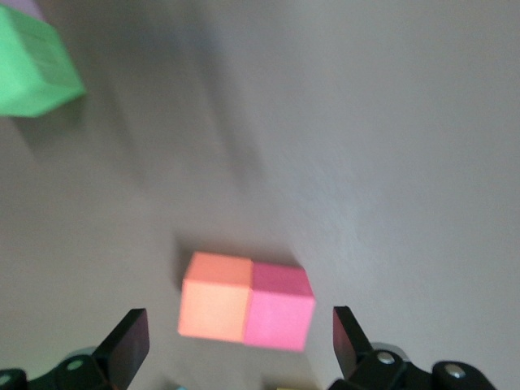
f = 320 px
how far ahead of the gripper tips is the orange block at pixel 214,296 along its axis
[cm] Answer in JSON.
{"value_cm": 12.1}
In the picture from the camera on the wrist, what's the up/down difference between the green block at pixel 34,64 and the gripper's direction line in cm? Answer in JSON. Positive means up.
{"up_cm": 15.2}
How far would the fingers have to move in a straight line to touch the red block at pixel 278,307 in cm? Answer in JSON.
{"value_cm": 14.0}
How far sideways must you move the gripper to be aligned with the orange block at pixel 214,296 in cm? Answer in JSON. Use signs: + is right.
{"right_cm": -3.1}
Distance of the green block at pixel 34,64 from the lens in cm? Answer in JSON.
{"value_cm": 24.1}
side-to-side offset of the green block at pixel 34,64 from fingertips
[cm] Answer in JSON. Positive means right.
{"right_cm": -16.5}
